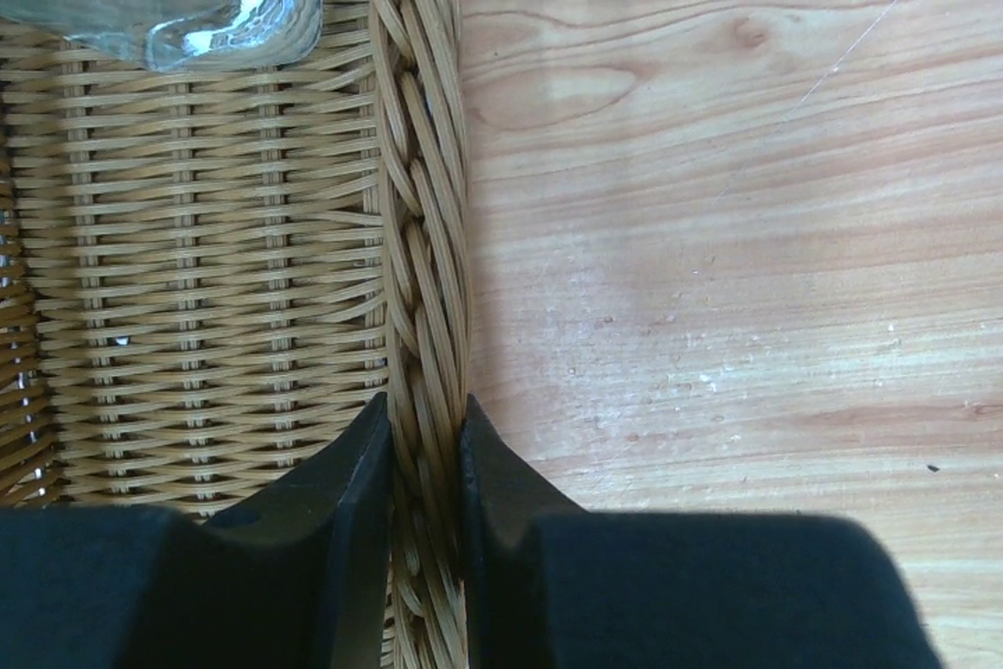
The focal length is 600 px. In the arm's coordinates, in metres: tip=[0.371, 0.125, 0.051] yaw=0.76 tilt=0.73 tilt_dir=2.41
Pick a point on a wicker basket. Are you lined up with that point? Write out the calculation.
Wicker basket: at (167, 244)
Where the gripper would land if lowered vertically: (427, 409)
Gap right in the picture: about -0.077 m
Gap up in the picture: about 0.040 m
Picture right, in the arm's axes = (cos(yaw), sin(yaw)) = (cos(0.76), sin(0.76)) = (0.725, 0.689)
Picture up, in the arm's axes = (-sin(yaw), cos(yaw)) = (-0.689, 0.725)
Move = gap right * picture right + gap up * picture up = -0.077 * (0.725, 0.689) + 0.040 * (-0.689, 0.725) = (-0.083, -0.024) m
Goal = tip + move = (0.371, 0.125) + (-0.083, -0.024) = (0.288, 0.101) m
Distance to move = sqrt((-0.083)^2 + (-0.024)^2) = 0.086 m
Lined up (within 0.02 m)? 0.086 >= 0.02, so no
